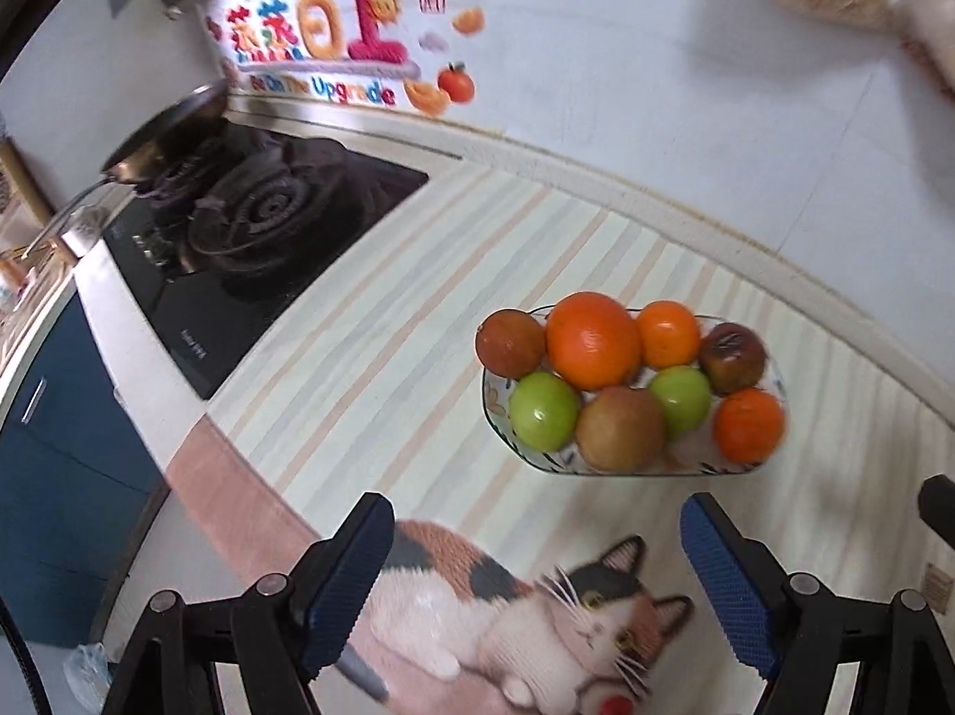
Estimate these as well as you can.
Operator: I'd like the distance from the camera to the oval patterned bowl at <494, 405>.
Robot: 13.5 in
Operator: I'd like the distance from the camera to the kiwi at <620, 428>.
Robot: 11.4 in
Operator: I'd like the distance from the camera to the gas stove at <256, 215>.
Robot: 18.1 in
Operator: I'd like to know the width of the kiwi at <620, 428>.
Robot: 2.6 in
